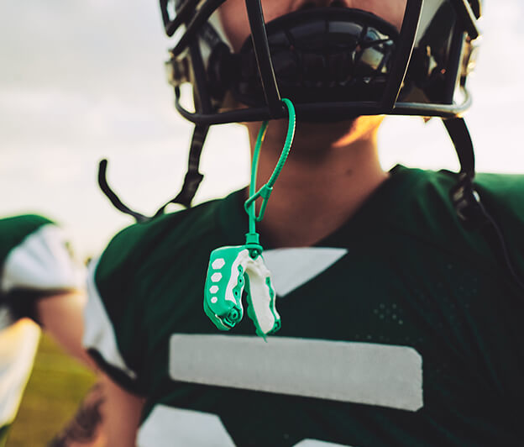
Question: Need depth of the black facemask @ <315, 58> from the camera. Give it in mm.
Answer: 584 mm.

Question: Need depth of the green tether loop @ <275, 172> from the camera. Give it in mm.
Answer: 505 mm.

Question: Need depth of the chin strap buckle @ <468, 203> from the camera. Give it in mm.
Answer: 611 mm.

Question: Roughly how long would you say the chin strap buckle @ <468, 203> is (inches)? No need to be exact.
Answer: 2 in.

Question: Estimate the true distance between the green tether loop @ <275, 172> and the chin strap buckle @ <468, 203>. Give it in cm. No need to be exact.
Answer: 20 cm.

